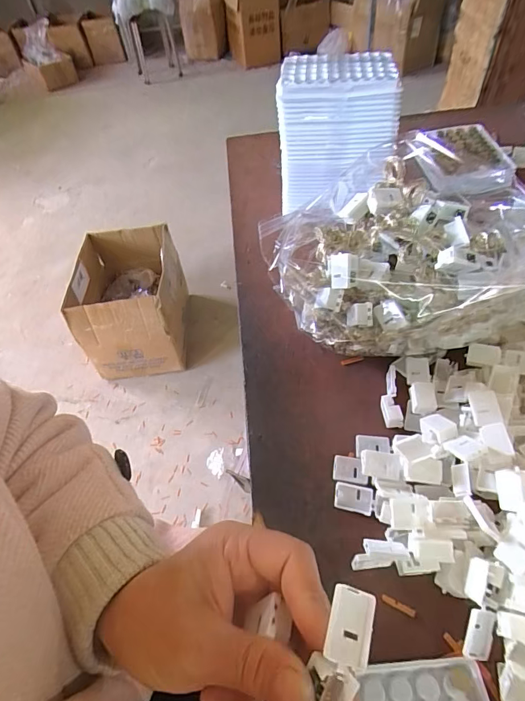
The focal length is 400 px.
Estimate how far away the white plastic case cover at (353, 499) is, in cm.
30.0
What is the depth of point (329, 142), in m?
0.442
